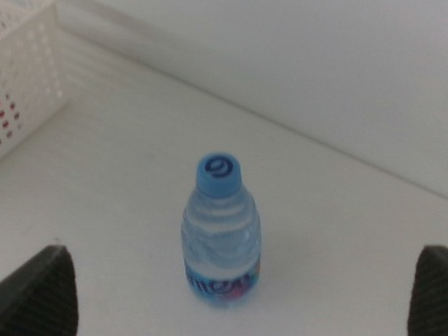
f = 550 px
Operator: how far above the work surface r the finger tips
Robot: I'd estimate 13.5 inches.
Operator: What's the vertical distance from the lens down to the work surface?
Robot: It's 17.9 inches up.
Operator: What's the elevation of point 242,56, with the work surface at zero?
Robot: Its height is 2.8 inches.
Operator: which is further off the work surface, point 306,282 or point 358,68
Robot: Point 358,68 is higher.
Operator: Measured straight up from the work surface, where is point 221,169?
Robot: It's 6.6 inches up.
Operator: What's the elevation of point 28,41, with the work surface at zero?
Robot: It's 4.5 inches up.
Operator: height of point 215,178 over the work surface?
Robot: Its height is 6.6 inches.
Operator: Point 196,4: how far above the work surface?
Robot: Its height is 4.6 inches.
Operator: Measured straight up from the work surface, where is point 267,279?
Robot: It's 0.0 inches up.
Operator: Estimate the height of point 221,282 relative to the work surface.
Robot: It's 2.0 inches up.
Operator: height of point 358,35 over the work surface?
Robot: Its height is 5.9 inches.
